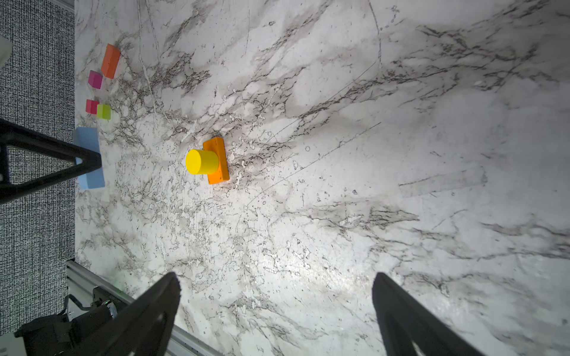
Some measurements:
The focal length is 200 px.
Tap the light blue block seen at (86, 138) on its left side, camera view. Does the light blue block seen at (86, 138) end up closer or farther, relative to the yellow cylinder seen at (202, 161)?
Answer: Closer.
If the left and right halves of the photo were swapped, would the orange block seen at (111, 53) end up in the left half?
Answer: No.
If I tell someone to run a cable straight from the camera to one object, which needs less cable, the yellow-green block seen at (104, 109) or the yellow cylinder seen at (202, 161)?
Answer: The yellow cylinder.
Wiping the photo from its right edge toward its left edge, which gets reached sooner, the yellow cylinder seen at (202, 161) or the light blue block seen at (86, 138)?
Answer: The yellow cylinder.
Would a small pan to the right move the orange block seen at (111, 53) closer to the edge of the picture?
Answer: Yes.
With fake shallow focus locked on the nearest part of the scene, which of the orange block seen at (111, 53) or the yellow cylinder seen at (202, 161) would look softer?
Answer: The orange block.
